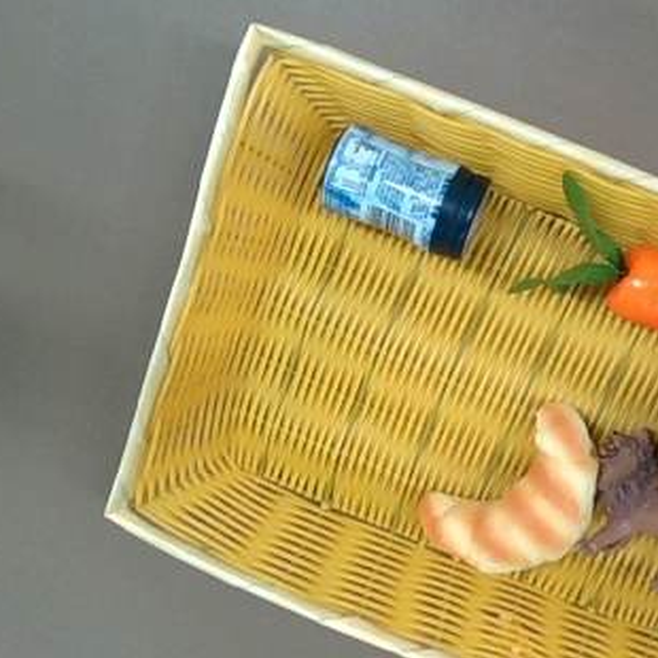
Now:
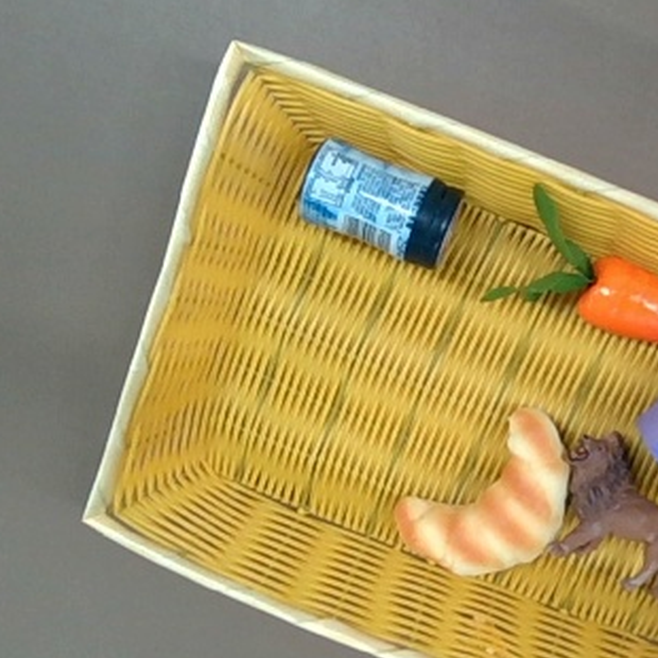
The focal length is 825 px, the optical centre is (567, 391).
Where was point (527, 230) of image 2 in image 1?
[556, 219]
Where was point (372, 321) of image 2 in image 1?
[396, 313]
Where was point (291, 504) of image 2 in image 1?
[314, 498]
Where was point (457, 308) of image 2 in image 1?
[483, 300]
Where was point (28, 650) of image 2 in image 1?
[54, 641]
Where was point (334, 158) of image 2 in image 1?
[357, 145]
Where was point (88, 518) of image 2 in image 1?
[110, 513]
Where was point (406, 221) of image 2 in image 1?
[431, 211]
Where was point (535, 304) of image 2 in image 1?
[564, 296]
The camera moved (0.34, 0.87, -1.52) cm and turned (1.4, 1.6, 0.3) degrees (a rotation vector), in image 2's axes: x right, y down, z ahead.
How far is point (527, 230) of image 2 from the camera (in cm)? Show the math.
Match in image 1: (556, 219)
Lens distortion: small
With the camera's turn undone = (556, 219) rotated by (-1.4, -1.6, -0.3) degrees = (532, 240)
Disparity in y = 240 - 230 = 10 px
Pixels from centre = 240 - 391 = -151 px
Depth = (focal length × move down - pixels from centre × move ahead) / disparity = (825 × 0.87 - (-151) × (-1.52)) / 10 = (717.75 - 229.52) / 10 = 488.23 / 10 = 48.8 cm
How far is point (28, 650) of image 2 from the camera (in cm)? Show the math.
Match in image 1: (54, 641)
Lens distortion: too large to triangulate
Estimated depth ≈ 54.4 cm
